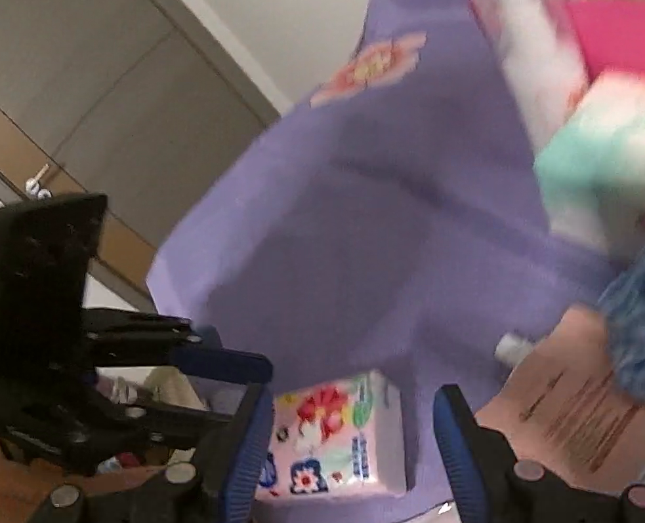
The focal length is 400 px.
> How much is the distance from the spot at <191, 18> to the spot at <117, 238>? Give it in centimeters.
Roughly 82.0 centimeters.
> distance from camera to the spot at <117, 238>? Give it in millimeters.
The camera is 1304 millimeters from the spot at <117, 238>.
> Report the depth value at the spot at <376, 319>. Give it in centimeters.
21.8 centimeters.
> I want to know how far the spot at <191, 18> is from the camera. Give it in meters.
Looks like 1.178 meters.
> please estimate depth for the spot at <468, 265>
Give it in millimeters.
198 millimeters, roughly.
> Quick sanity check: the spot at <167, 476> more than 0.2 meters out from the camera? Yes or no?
no
